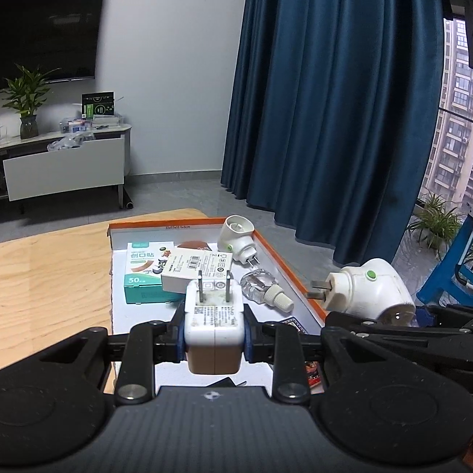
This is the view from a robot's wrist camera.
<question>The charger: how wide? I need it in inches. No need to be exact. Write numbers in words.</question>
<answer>one inch</answer>
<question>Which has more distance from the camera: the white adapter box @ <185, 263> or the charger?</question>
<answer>the white adapter box</answer>
